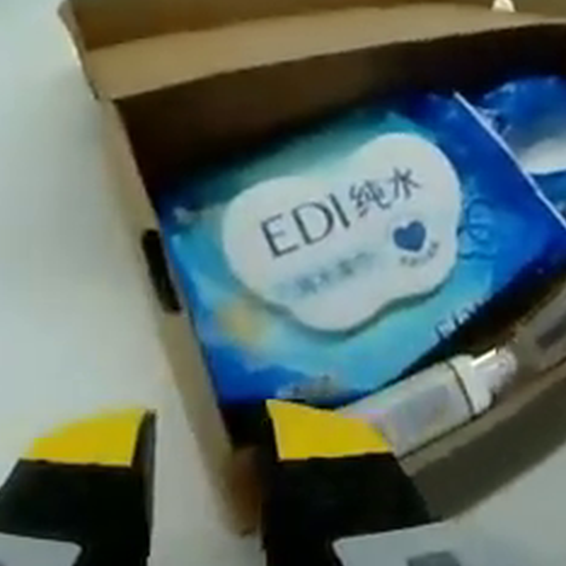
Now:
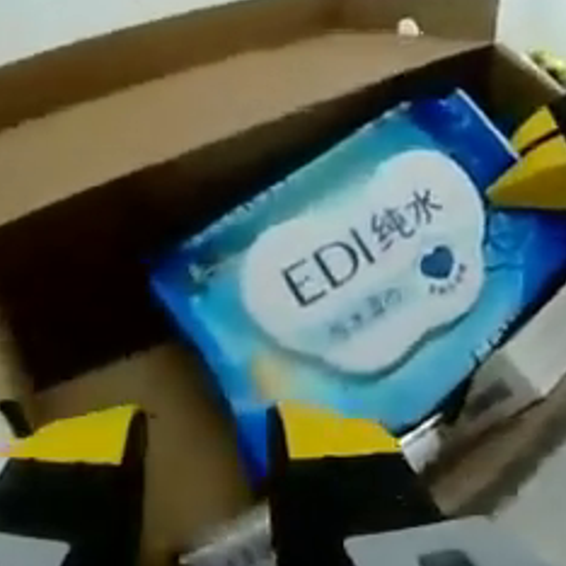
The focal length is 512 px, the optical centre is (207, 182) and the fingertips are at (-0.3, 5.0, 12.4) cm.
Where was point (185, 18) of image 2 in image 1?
out of view
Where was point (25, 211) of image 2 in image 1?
[169, 83]
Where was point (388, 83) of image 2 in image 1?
[485, 39]
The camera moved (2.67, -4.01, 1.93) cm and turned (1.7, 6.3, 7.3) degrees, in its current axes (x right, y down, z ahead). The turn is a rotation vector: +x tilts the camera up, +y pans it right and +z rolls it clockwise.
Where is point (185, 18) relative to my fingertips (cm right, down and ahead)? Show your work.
Match in image 1: out of view, so can't triangulate
Estimated depth: about 33.3 cm
Right of the camera: about -1.5 cm
Down from the camera: about -11.1 cm
From the fingertips = (right, down, depth) - fingertips = (-1.5, -11.1, 33.3) - (-0.3, 5.0, 12.4) = (-1.2, -16.1, 20.9) cm
Would the fingertips close on that exact spot? no
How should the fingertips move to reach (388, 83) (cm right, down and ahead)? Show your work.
Match in image 1: (485, 39)
Lens distortion: too large to triangulate
Estimated depth: about 22.7 cm
Right of the camera: about 8.5 cm
Down from the camera: about -4.6 cm
From the fingertips = (right, down, depth) - fingertips = (8.5, -4.6, 22.7) - (-0.3, 5.0, 12.4) = (8.8, -9.6, 10.3) cm
Would the fingertips close on that exact spot? no
